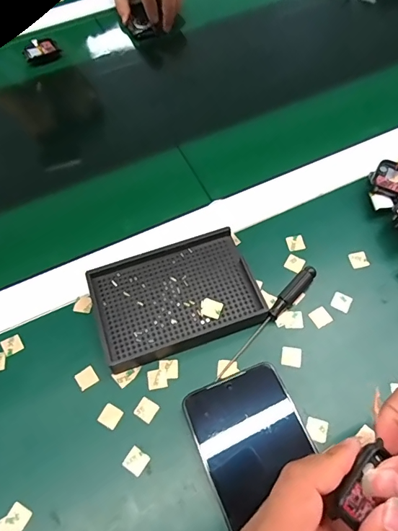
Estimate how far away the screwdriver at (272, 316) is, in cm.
35.6
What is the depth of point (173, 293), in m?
0.36
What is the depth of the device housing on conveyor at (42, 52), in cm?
57.9
